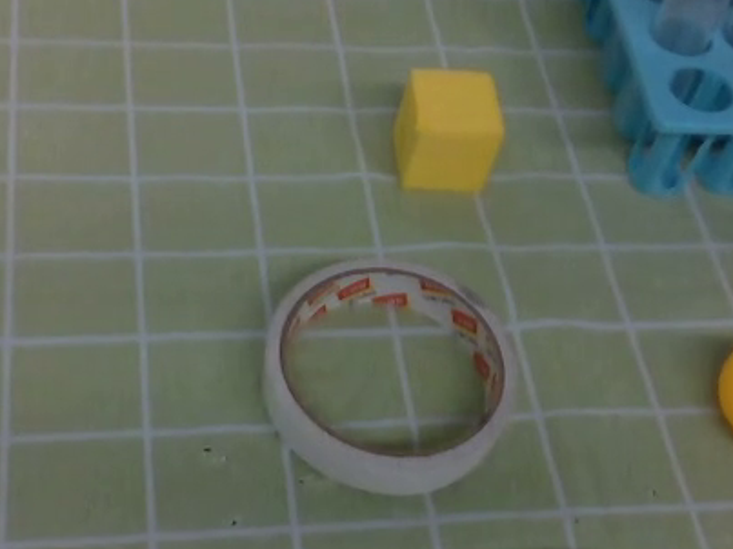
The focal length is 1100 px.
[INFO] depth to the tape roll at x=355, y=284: 45.1 centimetres
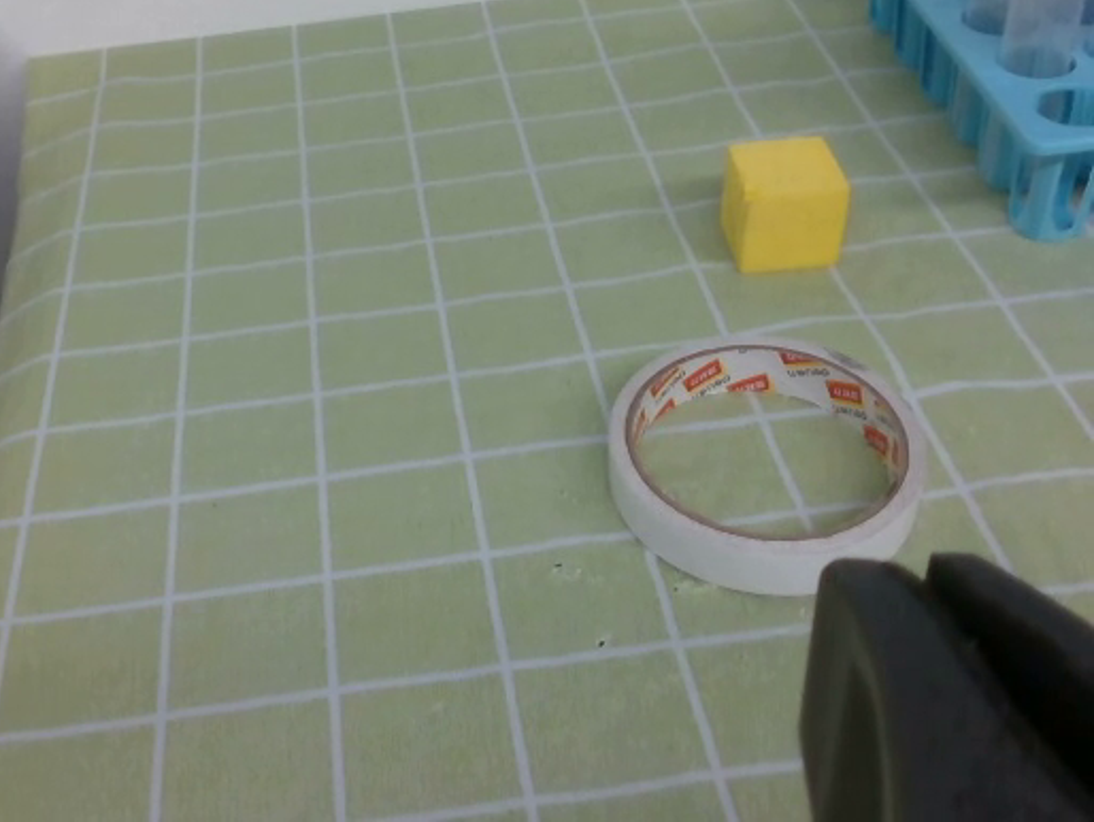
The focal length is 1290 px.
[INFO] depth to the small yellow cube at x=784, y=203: 49.1 centimetres
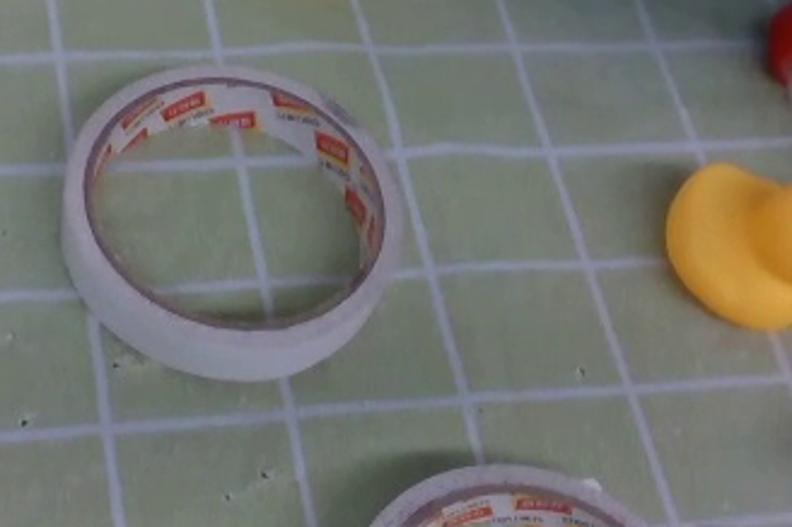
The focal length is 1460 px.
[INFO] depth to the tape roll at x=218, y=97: 44.7 centimetres
